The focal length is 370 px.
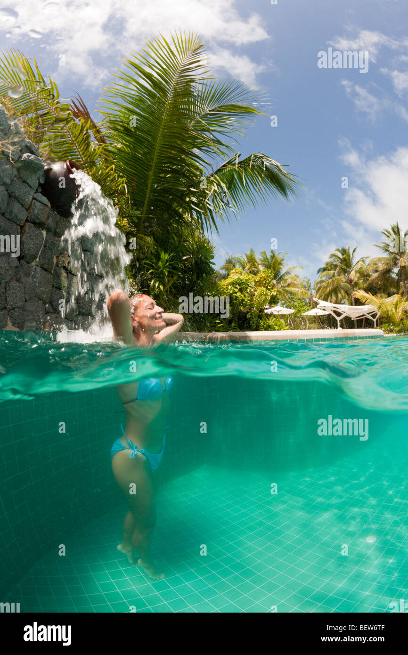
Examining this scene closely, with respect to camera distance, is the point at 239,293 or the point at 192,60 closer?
the point at 192,60

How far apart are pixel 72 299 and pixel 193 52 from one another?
6.45 metres

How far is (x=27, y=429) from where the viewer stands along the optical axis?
13.7 feet

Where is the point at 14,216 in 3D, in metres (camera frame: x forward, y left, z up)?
(5.89, 3.04, 1.78)

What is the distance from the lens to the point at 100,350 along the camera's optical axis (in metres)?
5.28

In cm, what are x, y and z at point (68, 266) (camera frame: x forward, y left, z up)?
(707, 261, 116)

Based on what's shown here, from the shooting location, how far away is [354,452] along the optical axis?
325 inches

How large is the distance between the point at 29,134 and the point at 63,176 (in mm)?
1752

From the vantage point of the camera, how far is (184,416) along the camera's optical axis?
8.40 meters

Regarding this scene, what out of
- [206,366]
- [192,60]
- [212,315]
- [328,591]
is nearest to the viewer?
[328,591]

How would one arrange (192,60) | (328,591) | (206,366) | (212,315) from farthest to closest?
(212,315) → (192,60) → (206,366) → (328,591)

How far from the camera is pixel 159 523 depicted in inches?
191

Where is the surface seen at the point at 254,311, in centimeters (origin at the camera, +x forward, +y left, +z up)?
(1127, -154, 48)

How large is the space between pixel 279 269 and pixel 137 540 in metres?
36.2

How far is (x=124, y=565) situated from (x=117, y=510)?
1841 mm

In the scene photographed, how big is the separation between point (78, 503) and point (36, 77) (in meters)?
8.76

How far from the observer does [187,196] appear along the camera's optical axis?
9.82 m

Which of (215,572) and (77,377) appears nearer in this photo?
(215,572)

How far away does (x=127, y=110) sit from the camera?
8.57 meters

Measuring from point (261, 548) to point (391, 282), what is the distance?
40604mm

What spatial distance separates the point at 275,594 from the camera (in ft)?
11.8

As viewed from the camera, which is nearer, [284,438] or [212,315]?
[284,438]

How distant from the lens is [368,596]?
356 cm
